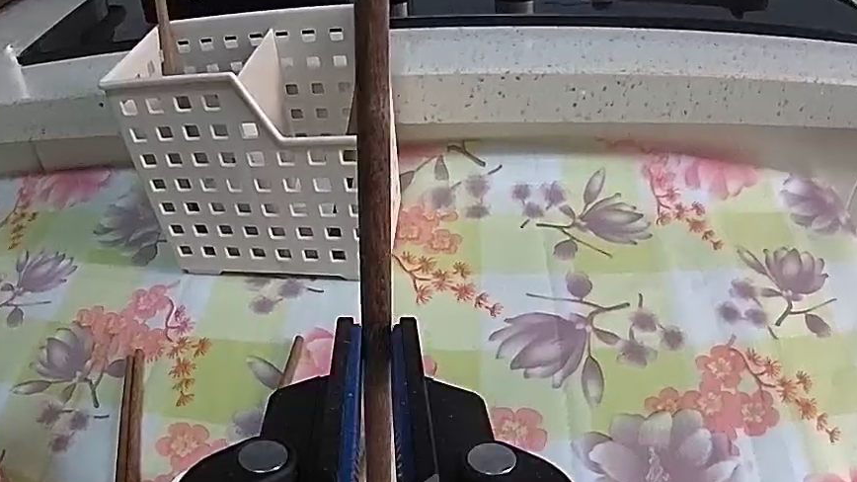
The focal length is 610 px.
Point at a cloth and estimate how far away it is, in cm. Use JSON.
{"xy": [652, 320], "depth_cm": 32.0}
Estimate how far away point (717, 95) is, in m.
0.354
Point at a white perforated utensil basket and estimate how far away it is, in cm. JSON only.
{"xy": [240, 146], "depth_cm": 31.8}
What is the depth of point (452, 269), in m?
0.374
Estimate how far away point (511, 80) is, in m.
0.372
